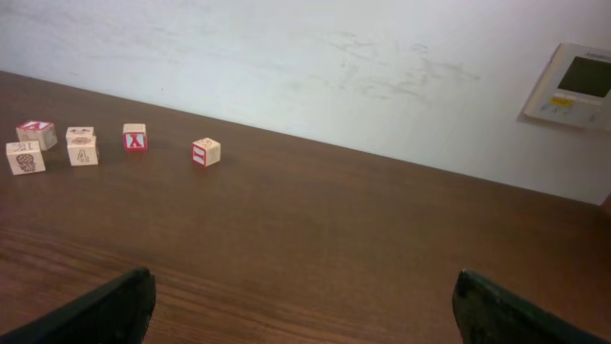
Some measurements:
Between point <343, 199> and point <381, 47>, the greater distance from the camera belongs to point <381, 47>.
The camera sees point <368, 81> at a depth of 0.575 m.
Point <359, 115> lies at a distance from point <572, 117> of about 0.370 m.
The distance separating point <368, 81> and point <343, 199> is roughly 0.241 m.
